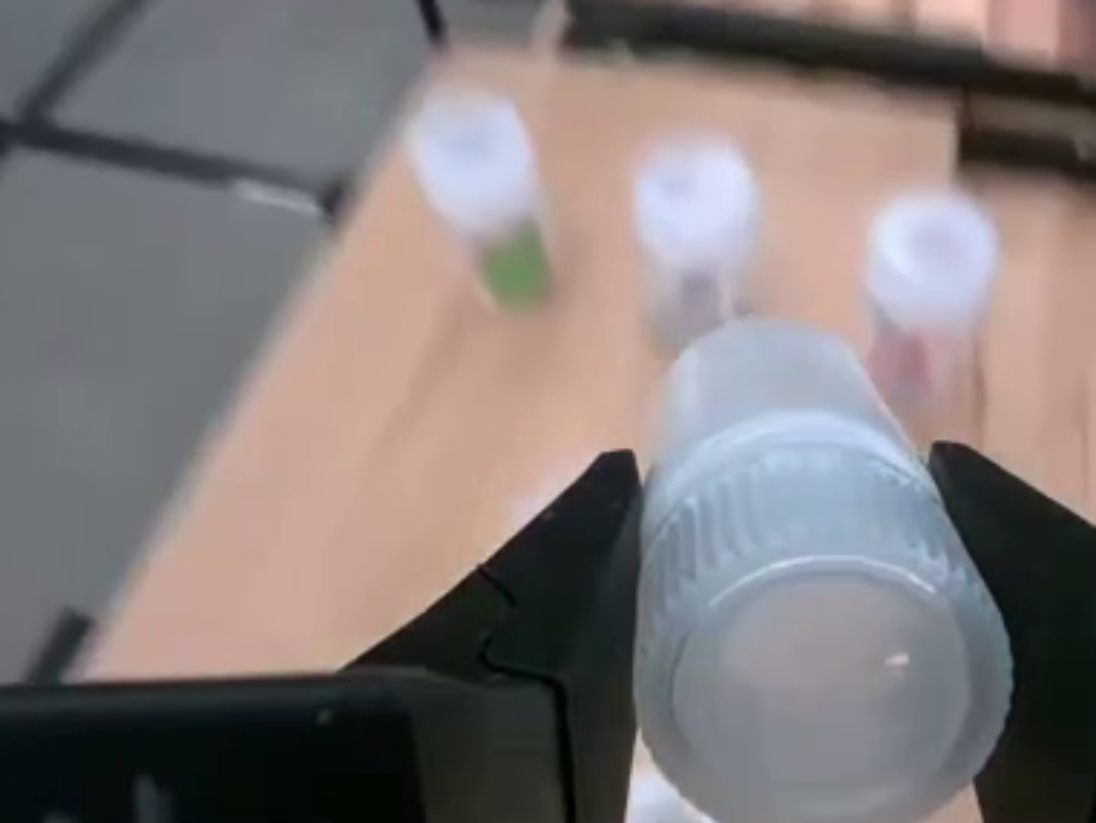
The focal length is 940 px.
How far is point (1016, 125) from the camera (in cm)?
50.3
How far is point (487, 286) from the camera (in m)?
0.277
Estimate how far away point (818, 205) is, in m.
0.301
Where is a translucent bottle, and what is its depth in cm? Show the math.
Pixel: (824, 651)
Opposite edges: (642, 572), (984, 591)
Size in pixels = sqrt((984 - 642)^2 + (591 - 572)^2) = 343 px
True size ≈ 2.9 cm
Distance = focal length * true size / size in pixels = 940 * 2.9 / 343 = 7.9 cm
